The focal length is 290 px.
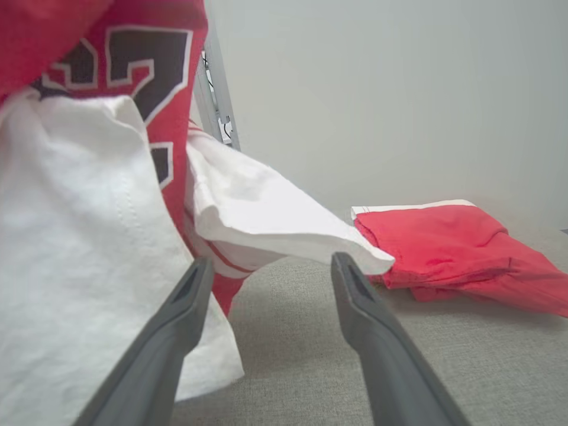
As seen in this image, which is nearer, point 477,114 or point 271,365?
point 271,365

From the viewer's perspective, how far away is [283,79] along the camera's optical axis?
63.5cm

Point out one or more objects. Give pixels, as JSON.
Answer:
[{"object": "black white-edged number", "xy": [138, 59]}, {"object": "garment", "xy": [38, 236]}]

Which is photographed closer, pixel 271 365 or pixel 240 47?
pixel 271 365

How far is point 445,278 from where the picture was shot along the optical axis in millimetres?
228

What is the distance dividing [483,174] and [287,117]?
48.1 cm

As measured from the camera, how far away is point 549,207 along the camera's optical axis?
744mm

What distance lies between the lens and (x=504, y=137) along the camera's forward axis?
0.678 metres

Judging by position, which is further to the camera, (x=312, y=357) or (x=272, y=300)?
(x=272, y=300)

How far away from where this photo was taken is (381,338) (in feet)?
0.228

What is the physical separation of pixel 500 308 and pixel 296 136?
52.6 centimetres

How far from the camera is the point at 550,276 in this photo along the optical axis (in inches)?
8.41

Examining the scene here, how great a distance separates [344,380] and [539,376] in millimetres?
127

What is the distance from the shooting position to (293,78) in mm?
636

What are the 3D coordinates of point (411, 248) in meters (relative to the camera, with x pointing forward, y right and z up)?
(0.269, 0.116, -0.032)

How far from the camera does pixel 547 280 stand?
21.4 cm

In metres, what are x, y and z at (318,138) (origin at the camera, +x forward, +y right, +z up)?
(0.681, 0.076, 0.169)

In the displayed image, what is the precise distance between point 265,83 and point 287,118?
8.4cm
